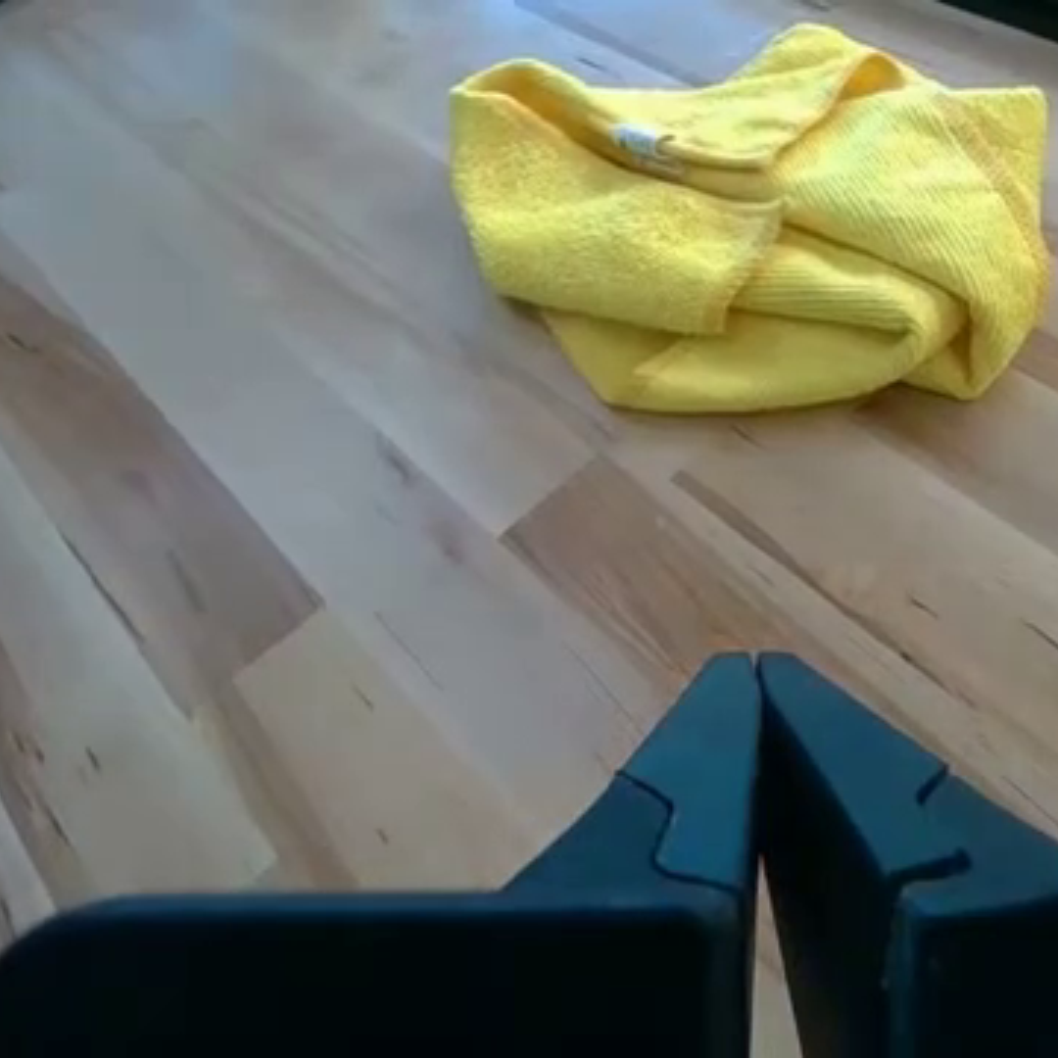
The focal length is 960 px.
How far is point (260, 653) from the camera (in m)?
0.246
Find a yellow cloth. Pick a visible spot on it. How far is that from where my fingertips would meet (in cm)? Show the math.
Where the fingertips would meet: pixel (763, 695), depth ≈ 10.9 cm
Yellow cloth: pixel (762, 233), depth ≈ 26.3 cm
Forward = object depth − fingertip depth = 26.3 − 10.9 = 15.4 cm
Right of the fingertips ≈ 1.5 cm
Down from the fingertips ≈ -10.1 cm
Distance = √(forward² + right² + down²) = √(15.4² + 1.5² + (-10.1)²) = 18.5 cm
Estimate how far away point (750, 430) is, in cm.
26.5
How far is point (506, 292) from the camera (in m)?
0.295
